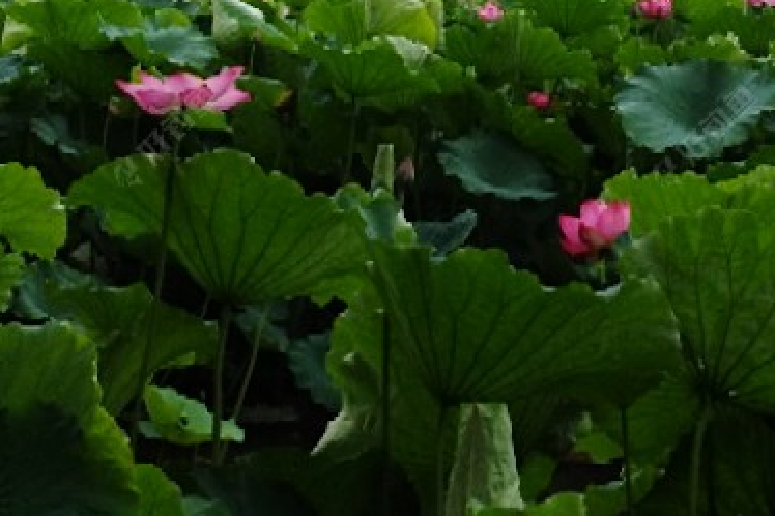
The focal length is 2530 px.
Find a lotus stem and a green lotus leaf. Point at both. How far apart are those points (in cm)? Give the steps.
Lotus stem: pixel (220, 386), depth ≈ 448.8 cm
Green lotus leaf: pixel (228, 224), depth ≈ 441.7 cm
Gap across the image ≈ 29.3 cm
Depth gap = 448.8 − 441.7 = 7.1 cm
Distance = √(gap across the image² + depth gap²) = √(29.3² + 7.1²) = 30.1 cm
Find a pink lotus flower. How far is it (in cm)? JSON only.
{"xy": [185, 92], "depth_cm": 444.7}
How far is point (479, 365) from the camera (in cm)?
425.9
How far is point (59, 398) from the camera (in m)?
4.166
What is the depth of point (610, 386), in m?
4.270
